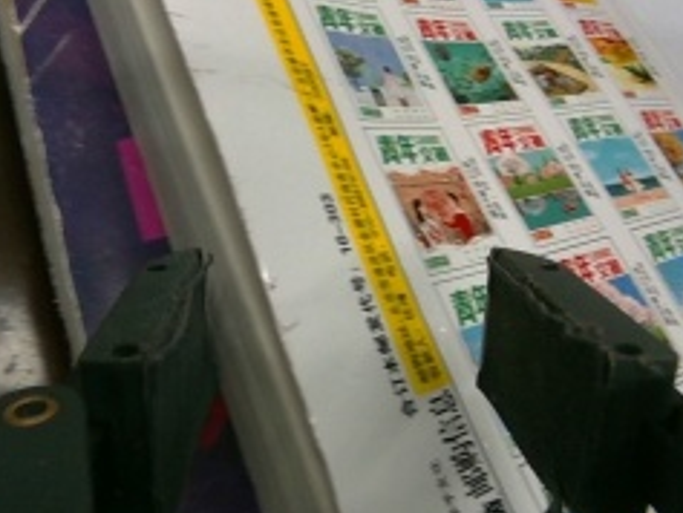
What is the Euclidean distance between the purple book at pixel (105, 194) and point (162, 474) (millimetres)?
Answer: 69mm.
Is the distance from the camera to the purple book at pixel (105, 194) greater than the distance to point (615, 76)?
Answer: No.
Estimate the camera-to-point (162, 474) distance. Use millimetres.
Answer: 71mm.
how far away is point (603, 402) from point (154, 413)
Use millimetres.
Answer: 48mm.
